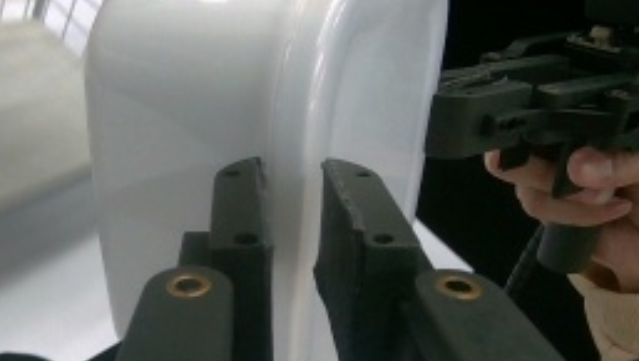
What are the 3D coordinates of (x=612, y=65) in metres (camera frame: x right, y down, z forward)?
(0.121, -0.047, 0.244)

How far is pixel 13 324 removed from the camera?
0.281 m

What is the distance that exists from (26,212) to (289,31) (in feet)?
0.926

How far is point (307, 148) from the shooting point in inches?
5.03

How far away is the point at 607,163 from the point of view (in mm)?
233

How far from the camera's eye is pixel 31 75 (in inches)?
15.86

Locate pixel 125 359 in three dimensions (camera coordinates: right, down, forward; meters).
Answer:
(-0.022, 0.020, 0.057)

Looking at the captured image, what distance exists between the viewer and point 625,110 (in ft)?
0.692

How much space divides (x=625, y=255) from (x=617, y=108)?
11.4 cm

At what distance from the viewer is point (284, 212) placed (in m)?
0.132

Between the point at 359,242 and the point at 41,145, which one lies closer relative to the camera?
the point at 359,242

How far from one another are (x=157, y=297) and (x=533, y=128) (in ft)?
0.597

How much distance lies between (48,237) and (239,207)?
288 millimetres

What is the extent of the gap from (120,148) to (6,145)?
0.793ft

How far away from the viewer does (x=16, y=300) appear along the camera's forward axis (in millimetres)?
291

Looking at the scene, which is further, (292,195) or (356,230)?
(292,195)

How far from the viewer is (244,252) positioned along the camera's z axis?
81 millimetres

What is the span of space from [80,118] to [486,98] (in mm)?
314

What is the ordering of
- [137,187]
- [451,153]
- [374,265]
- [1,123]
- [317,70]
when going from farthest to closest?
[1,123]
[451,153]
[137,187]
[317,70]
[374,265]

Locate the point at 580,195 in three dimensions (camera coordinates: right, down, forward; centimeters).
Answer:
(11.6, 0.7, 25.7)

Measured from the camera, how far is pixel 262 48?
133 mm

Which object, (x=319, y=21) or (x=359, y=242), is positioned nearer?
(x=359, y=242)

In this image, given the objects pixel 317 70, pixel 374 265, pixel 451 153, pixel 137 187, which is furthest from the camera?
pixel 451 153
